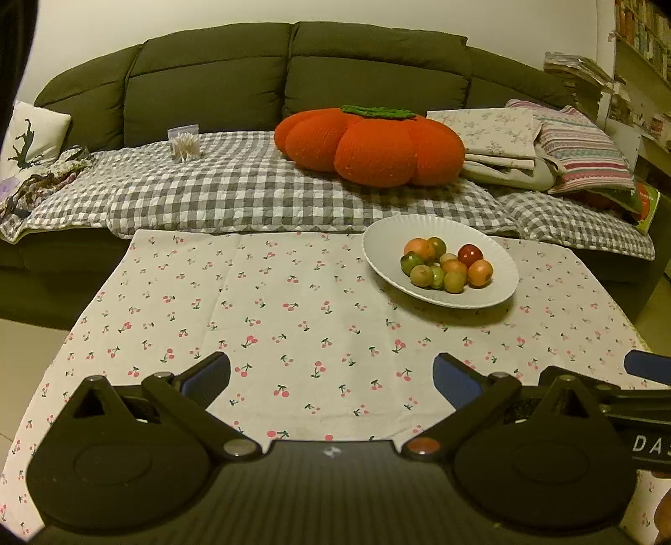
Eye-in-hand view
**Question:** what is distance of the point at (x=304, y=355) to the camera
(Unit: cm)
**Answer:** ~29.9 centimeters

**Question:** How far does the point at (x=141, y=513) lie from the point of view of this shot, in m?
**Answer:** ~0.035 meters

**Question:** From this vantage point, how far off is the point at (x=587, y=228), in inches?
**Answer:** ~20.7 inches

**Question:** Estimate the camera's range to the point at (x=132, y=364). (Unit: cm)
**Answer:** ~26.6 centimeters

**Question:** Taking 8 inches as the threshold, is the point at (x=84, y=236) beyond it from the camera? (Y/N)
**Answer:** Y

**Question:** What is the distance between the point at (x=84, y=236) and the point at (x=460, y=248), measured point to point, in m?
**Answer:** ~0.650 meters

